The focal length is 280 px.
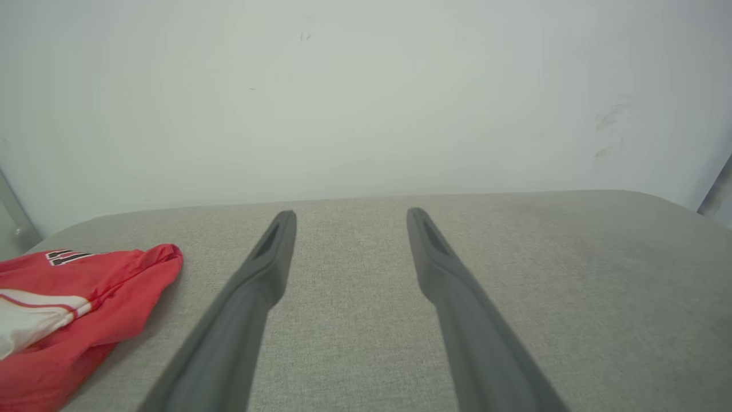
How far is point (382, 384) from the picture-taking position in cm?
20.3

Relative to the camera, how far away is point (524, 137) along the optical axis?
67.2 cm

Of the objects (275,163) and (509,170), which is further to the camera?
(509,170)

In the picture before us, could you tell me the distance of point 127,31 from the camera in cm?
47.1

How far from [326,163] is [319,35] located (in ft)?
0.829

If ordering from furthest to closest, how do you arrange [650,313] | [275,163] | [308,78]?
[275,163] > [308,78] > [650,313]

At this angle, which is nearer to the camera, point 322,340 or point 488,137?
point 322,340

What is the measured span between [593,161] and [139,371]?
977 mm

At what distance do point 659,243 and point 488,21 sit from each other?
1.582ft

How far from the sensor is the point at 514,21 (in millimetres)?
555

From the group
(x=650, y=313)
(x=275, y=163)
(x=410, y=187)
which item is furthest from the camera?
(x=410, y=187)

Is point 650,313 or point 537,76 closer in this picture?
point 650,313

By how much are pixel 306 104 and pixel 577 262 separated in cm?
51.7

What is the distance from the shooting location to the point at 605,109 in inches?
26.25

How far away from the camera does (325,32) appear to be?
518 millimetres

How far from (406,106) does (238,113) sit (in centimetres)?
34.7

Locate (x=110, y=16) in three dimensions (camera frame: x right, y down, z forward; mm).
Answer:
(-439, -313, 457)

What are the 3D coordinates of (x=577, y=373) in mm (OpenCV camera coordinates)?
(169, 140, 211)

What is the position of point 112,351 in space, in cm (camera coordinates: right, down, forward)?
(-20.6, 12.6, 21.9)

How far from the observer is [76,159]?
21.72 inches

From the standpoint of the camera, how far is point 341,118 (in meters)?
0.590

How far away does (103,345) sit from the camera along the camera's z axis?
20.6 centimetres

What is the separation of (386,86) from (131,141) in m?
0.529
